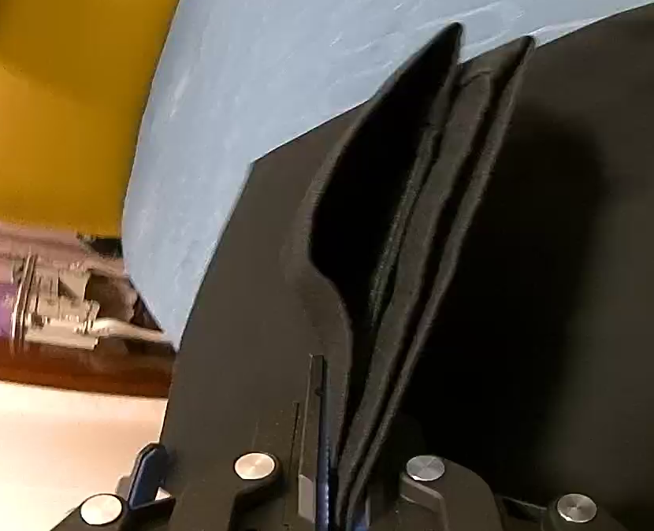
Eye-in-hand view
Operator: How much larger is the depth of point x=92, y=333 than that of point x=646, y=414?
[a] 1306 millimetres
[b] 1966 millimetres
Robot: [b]
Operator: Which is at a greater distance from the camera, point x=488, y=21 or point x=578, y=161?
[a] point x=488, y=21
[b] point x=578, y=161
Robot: [a]
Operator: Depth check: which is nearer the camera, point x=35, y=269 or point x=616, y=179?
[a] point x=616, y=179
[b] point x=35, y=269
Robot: [a]
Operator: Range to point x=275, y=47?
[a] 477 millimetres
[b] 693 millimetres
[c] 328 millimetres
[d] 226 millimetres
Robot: [c]
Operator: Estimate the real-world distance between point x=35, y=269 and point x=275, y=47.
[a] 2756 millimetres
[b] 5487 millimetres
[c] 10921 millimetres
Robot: [a]
